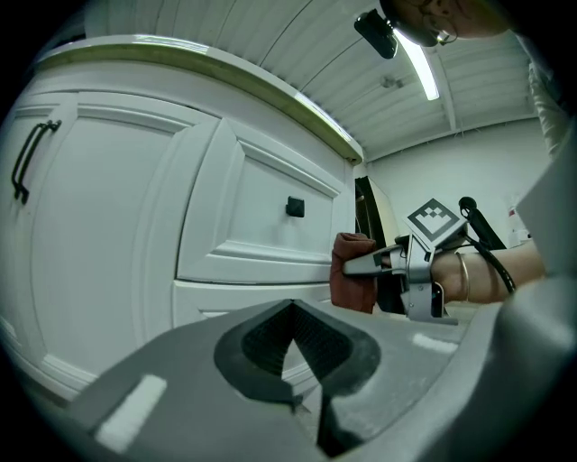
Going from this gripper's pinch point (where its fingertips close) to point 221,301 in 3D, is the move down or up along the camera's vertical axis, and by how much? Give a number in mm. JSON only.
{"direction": "down", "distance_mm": 30}

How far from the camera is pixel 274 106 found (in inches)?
8.39

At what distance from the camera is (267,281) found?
17.9cm

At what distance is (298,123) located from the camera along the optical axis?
25.1 cm

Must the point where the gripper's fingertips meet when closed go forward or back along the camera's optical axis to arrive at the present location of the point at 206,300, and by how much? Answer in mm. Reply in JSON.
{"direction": "forward", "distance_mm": 22}

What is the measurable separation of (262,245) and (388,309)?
0.22 meters

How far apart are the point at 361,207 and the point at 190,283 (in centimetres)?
209.7

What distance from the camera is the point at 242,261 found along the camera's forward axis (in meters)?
0.16

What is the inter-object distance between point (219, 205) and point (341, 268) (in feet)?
0.69

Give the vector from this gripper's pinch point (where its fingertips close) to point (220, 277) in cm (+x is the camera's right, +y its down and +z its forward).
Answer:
(-8.8, 0.1, 3.5)

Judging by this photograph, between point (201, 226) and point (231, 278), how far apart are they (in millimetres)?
70

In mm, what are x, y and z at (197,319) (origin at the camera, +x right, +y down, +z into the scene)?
(-105, 102, 123)

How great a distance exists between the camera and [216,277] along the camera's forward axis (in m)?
0.14

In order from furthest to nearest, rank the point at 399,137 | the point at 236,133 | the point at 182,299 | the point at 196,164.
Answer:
the point at 399,137 → the point at 236,133 → the point at 196,164 → the point at 182,299

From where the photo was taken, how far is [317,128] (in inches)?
10.23

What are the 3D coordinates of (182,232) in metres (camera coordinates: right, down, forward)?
(-0.117, 0.001, 0.128)

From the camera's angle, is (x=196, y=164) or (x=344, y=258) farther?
(x=344, y=258)

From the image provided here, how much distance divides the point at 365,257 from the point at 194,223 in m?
0.23

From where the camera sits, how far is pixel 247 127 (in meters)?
0.17

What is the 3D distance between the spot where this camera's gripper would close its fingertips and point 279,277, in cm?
8.4

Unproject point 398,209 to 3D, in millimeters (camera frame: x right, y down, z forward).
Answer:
(1990, -391, 2074)

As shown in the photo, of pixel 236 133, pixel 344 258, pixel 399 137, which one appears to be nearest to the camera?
pixel 236 133

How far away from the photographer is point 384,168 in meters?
2.38

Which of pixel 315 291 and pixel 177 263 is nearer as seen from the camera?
pixel 177 263

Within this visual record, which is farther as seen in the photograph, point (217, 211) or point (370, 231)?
point (370, 231)

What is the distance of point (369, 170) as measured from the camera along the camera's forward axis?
2.66m

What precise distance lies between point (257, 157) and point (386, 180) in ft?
10.09
